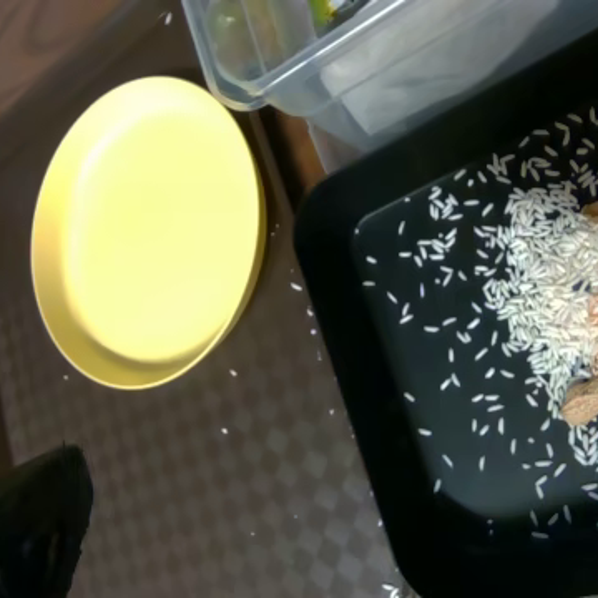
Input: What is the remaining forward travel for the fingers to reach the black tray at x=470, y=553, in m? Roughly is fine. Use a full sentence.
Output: Projected onto the approach axis, the distance from the fingertips to the black tray at x=470, y=553 comes to 0.10 m.
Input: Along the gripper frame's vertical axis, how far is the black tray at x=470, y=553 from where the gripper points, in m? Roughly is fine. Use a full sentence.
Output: For the arm to point straight at the black tray at x=470, y=553, its up/down shift in the gripper's own frame is 0.13 m down.
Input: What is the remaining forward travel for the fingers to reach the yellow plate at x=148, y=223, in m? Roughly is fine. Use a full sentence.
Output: Projected onto the approach axis, the distance from the fingertips to the yellow plate at x=148, y=223 comes to 0.25 m.
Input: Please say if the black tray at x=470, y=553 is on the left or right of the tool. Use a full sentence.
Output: With the gripper as reference, the black tray at x=470, y=553 sits to the right.
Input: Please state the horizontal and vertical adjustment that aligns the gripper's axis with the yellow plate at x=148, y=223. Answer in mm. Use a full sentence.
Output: To center the yellow plate at x=148, y=223 on the tool axis, the gripper moves 125 mm to the left and 25 mm down.
